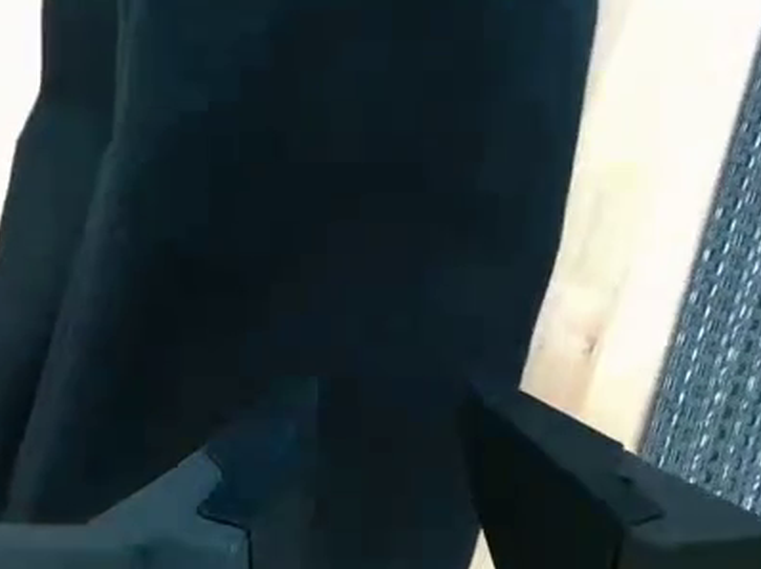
How much should the claw move across and up or down to aim at the black napkin located at (291,197)?
(A) 21 mm to the right, 27 mm down
(B) 21 mm to the left, 27 mm down
(C) 21 mm to the left, 27 mm up
(D) 21 mm to the right, 27 mm up
C
Let me know the depth of the black napkin located at (291,197).
(A) 41 mm
(B) 79 mm
(C) 22 mm
(D) 149 mm
D
